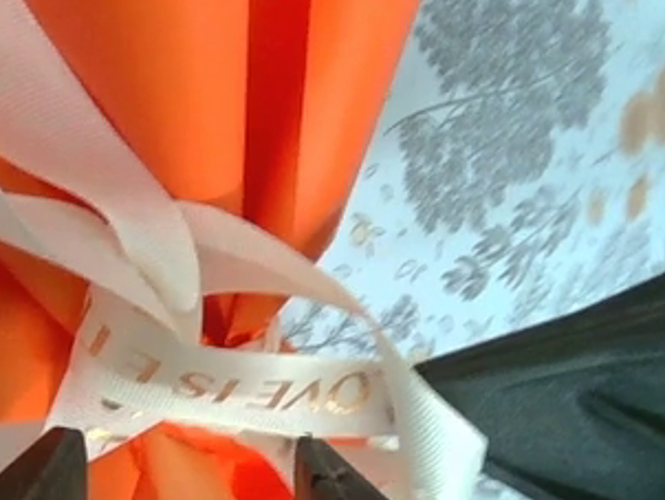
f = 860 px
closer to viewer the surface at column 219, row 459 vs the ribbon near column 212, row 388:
the ribbon near column 212, row 388
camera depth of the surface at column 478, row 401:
17.2 cm
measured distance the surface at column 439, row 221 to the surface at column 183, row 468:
18.2 cm
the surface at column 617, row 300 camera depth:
18.8 cm
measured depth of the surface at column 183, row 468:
18.2 cm
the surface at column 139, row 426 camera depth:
16.4 cm
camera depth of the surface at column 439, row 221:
33.9 cm
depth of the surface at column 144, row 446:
17.8 cm
